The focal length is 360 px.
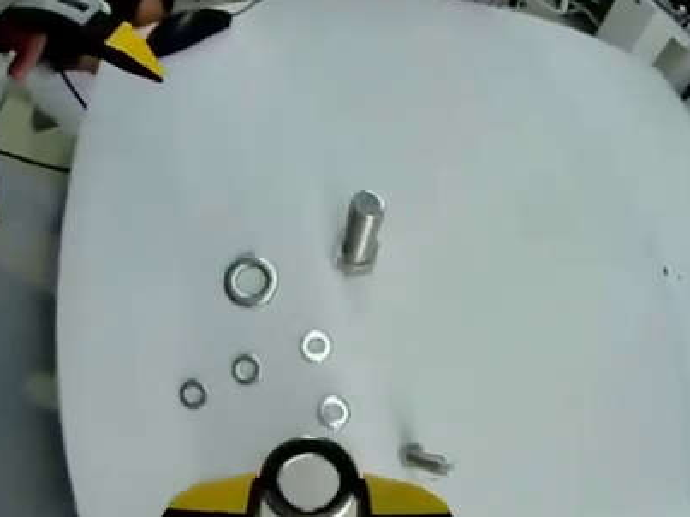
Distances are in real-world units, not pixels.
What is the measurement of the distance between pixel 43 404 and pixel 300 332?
0.684 ft

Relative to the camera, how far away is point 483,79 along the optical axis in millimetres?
362

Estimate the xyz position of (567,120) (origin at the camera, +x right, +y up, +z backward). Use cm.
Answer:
(27.0, 17.6, -35.7)

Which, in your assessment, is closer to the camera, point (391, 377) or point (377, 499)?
point (377, 499)

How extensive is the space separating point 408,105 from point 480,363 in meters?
0.237

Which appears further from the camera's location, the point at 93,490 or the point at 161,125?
the point at 161,125

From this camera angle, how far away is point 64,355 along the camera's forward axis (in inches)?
7.98

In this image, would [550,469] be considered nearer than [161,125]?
Yes

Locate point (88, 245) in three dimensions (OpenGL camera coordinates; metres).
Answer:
(-0.203, 0.019, -0.240)

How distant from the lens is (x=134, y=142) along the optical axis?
0.285 meters

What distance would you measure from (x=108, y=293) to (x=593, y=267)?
15.83 inches

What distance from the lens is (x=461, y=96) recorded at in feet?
1.118

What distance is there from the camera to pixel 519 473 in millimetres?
201

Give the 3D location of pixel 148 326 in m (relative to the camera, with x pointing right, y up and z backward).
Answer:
(-0.134, -0.043, -0.219)

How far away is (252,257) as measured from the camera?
0.808 ft

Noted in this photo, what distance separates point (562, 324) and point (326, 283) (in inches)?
7.45

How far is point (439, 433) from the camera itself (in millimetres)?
209

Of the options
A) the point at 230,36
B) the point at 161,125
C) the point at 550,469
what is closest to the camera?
the point at 550,469

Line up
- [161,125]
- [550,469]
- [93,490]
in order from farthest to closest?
[161,125] → [550,469] → [93,490]

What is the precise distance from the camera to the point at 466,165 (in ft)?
0.984

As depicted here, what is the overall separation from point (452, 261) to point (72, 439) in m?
0.306

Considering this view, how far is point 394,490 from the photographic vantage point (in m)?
0.087

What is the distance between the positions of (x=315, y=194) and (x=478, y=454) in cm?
21.8
